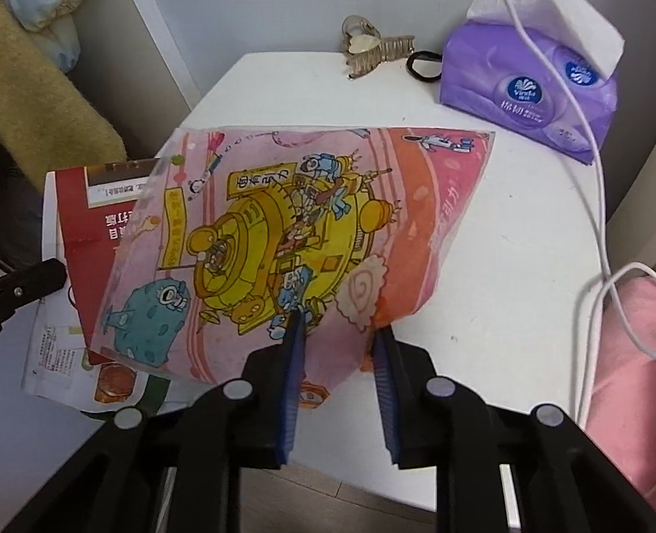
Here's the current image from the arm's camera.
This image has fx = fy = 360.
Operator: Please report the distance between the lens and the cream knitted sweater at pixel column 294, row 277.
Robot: No cream knitted sweater in this image.
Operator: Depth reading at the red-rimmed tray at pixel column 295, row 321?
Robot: Not in this picture.
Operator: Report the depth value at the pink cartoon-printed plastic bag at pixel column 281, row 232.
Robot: Approximately 15.8 cm.
